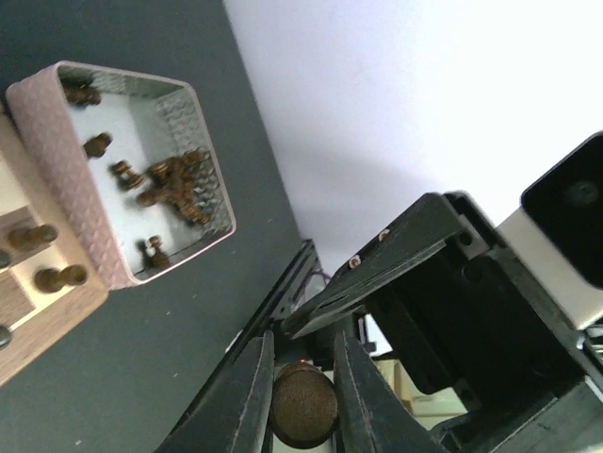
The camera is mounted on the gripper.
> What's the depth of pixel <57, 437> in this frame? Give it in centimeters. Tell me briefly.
Looks like 25.2 centimeters.
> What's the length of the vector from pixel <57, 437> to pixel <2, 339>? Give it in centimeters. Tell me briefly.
approx 12.5 centimeters
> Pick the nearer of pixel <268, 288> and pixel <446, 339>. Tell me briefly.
Pixel <446, 339>, by the look of it.
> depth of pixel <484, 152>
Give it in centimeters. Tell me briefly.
Approximately 65.5 centimeters.
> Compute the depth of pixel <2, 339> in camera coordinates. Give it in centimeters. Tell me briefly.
I'd estimate 17.1 centimeters.
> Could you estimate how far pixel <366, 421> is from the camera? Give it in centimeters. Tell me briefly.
That's 6.2 centimeters.
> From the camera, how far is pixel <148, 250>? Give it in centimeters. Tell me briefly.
Roughly 36.2 centimeters from the viewpoint.
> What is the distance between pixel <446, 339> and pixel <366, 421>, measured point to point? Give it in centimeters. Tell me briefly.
About 12.0 centimeters.
